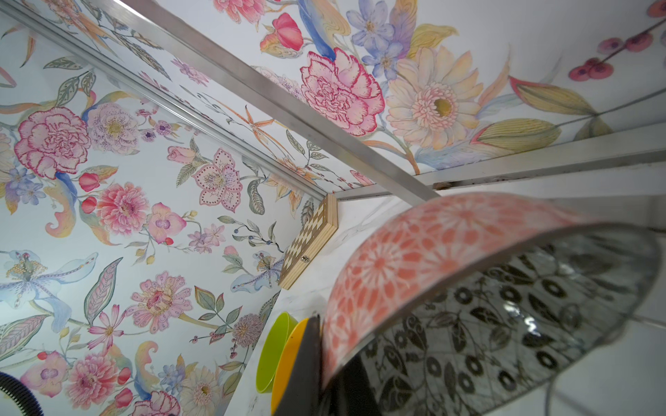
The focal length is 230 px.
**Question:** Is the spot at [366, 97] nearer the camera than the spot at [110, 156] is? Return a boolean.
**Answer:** true

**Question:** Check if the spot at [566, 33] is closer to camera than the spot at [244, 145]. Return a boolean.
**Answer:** true

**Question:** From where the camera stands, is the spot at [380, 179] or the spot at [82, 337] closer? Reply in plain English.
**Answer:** Looking at the spot at [380, 179] and the spot at [82, 337], the camera sits closer to the spot at [380, 179].

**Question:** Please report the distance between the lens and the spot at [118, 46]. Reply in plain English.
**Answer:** The spot at [118, 46] sits 51.9 cm from the camera.

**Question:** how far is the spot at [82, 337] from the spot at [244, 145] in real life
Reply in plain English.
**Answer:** A string stretched from the spot at [244, 145] to the spot at [82, 337] would measure 61.7 cm.

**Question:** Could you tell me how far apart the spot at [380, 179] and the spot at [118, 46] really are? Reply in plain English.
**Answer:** The distance of the spot at [380, 179] from the spot at [118, 46] is about 68.8 cm.

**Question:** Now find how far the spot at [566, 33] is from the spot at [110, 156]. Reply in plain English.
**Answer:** Between the spot at [110, 156] and the spot at [566, 33], the distance is 86.9 cm.

